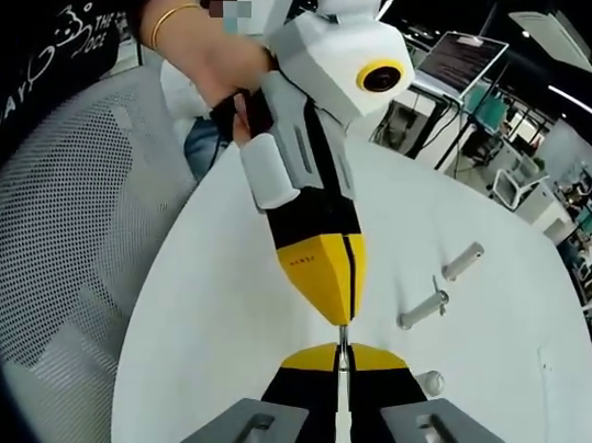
Q1. How far does the camera sit from the point at <406, 113>?
A1. 199.1 cm

Q2. Is the distance from the camera to the point at <237, 295> smaller than the distance from the camera to the point at <482, 156>?
A2. Yes

Q3. what depth is the point at <403, 102> at
A3. 156.4 cm

Q4. Can you tell how far the point at <168, 296> is from the camera?
A4. 17.7 cm

Q5. Tell me which of the point at <198, 345> and the point at <433, 126> is more distant from the lens.
A5. The point at <433, 126>

Q6. The point at <406, 113> from the point at <482, 156>, distance?
A6. 209.4 cm

Q7. Compute the norm of the vector from the point at <198, 345> to the point at <237, 295>.
A7. 5.8 cm

